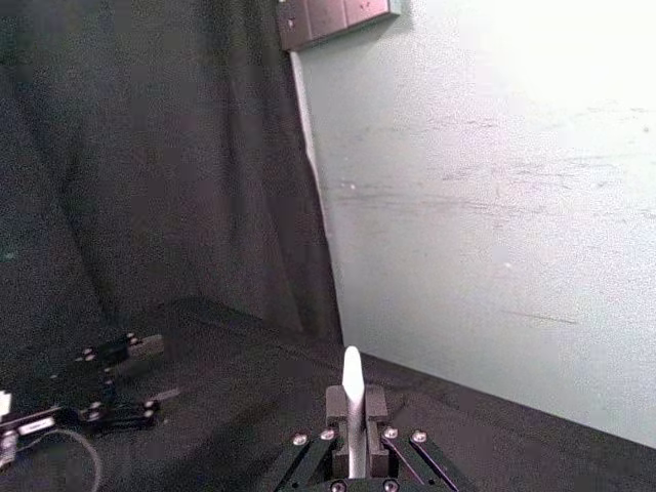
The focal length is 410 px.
[INFO] farther target (the point at (270,131), the point at (567,315)): point at (270,131)
[INFO] farther target (the point at (38,158), the point at (627,249)): point at (38,158)
[INFO] farther target (the point at (490,467), the point at (76,53)): point at (76,53)
[INFO] camera depth of the point at (476,130) (inches): 26.3
[INFO] Euclidean the point at (627,249)–the point at (567,315) (inches): 5.6
